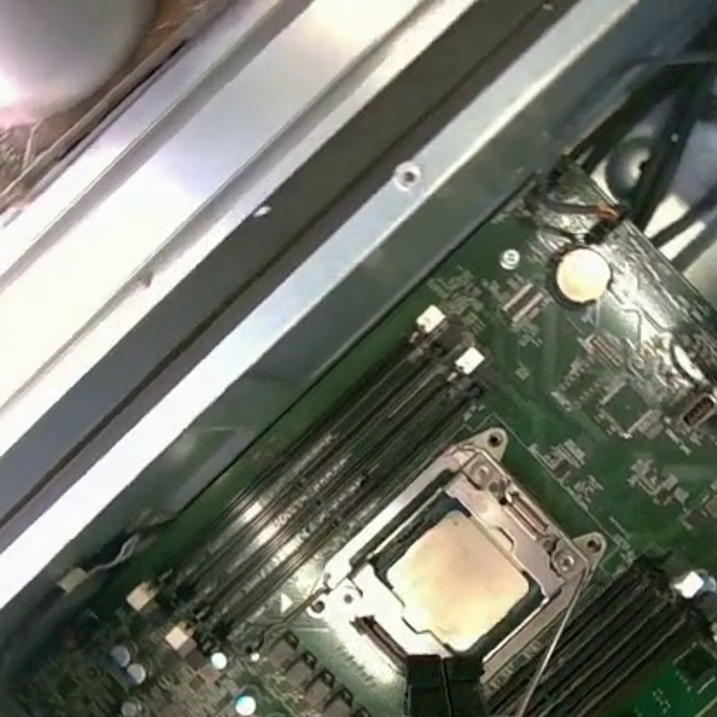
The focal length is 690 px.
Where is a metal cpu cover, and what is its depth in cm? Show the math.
Position in the image: (460, 569)
Edge pixels: (379, 642), (535, 503)
Span in pixels = sqrt((535 - 379)**2 + (642 - 503)**2) = 209 px
Real span ~ 8.0 cm
Distance = focal length * real span / span in pixels = 690 * 8.0 / 209 = 26.4 cm
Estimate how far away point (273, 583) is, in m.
0.265
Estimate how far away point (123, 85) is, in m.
0.281
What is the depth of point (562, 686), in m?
0.263
